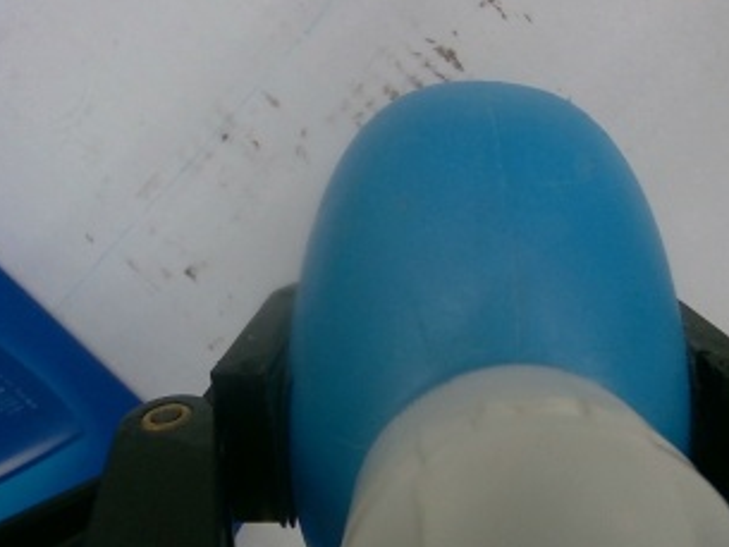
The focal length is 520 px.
* **depth excess of pixel [529, 70] over pixel [703, 419]:** 18.9 centimeters.
* **pixel [713, 177]/pixel [278, 505] farther from lens:** Pixel [713, 177].
* **depth of pixel [32, 455]:** 23.3 centimeters.
* **Euclidean distance pixel [25, 383] to pixel [529, 70]:** 29.1 centimeters.
* **pixel [254, 213] z distance from camera:** 28.8 centimeters.
* **pixel [278, 505] ↔ pixel [713, 177] distance:** 28.3 centimeters.
* **pixel [25, 383] distance from viewpoint:** 25.8 centimeters.
* **pixel [32, 455] ↔ pixel [703, 419] distance:** 25.5 centimeters.
